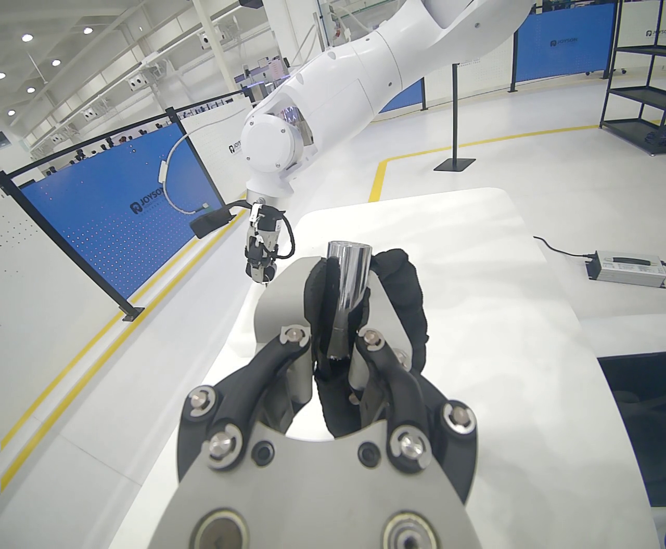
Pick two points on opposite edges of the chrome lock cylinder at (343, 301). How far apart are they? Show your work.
Actual size ≈ 5.2 cm
Edges: (337, 359), (350, 242)
Size in the image = √((350 - 337)² + (359 - 242)²) = 118 px
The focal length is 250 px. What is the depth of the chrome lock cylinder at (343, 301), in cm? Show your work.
Distance = focal length × actual size / size in the image = 250 × 5.2 / 118 = 11.0 cm
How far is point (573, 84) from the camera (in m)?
3.227
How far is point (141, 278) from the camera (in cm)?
202.6
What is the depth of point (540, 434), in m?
0.258
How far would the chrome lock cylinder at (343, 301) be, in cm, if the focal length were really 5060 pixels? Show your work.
Distance = focal length × actual size / size in the image = 5060 × 5.2 / 118 = 223.0 cm
